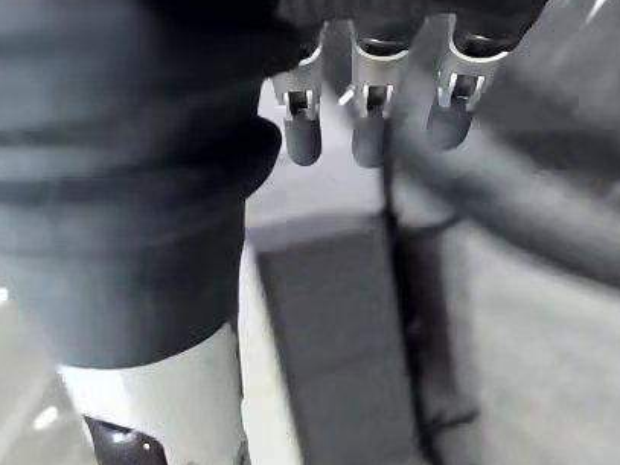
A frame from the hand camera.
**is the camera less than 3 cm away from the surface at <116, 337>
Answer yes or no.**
No.

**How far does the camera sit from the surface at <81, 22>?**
Roughly 4.2 cm.

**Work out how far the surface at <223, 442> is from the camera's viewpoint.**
Roughly 7.7 cm.

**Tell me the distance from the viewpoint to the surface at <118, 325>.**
Roughly 6.0 cm.

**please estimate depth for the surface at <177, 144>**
Roughly 5.1 cm.

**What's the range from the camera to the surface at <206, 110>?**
Roughly 5.0 cm.

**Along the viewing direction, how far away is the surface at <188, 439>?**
Roughly 7.2 cm.

